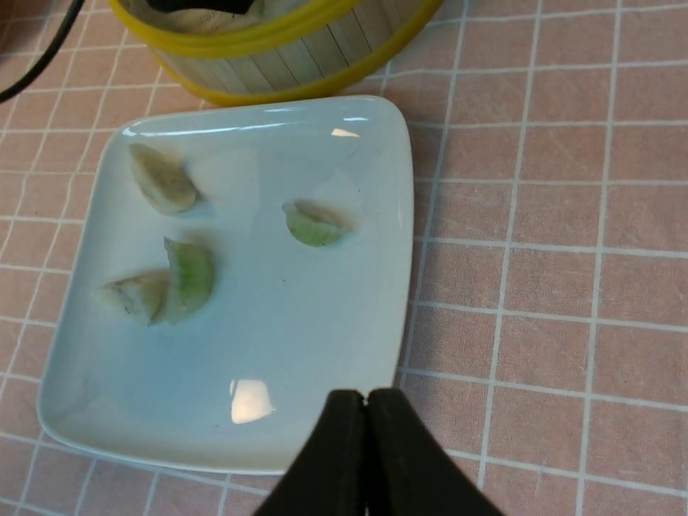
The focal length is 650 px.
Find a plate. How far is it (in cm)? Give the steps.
Position in the image: (272, 337)
Edges: (212, 471), (243, 107)
Apparent size = sqrt((243 - 212)^2 + (471 - 107)^2) = 365 px
True size: about 23.6 cm
Distance = focal length * true size / apparent size = 650 * 23.6 / 365 = 42.0 cm
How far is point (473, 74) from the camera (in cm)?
41.1
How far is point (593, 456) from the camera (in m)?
0.312
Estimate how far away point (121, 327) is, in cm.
43.0
